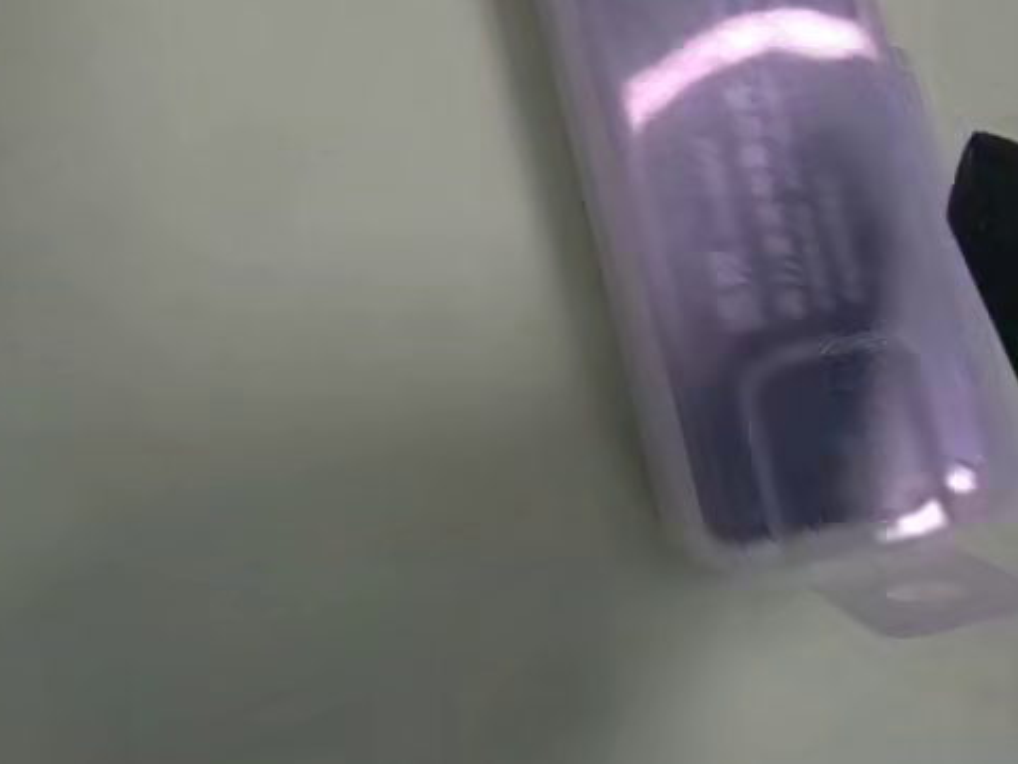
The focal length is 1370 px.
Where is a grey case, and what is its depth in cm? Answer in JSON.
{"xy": [716, 11], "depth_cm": 14.6}
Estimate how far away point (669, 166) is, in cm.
14.4
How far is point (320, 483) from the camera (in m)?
0.15
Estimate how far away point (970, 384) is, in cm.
14.1
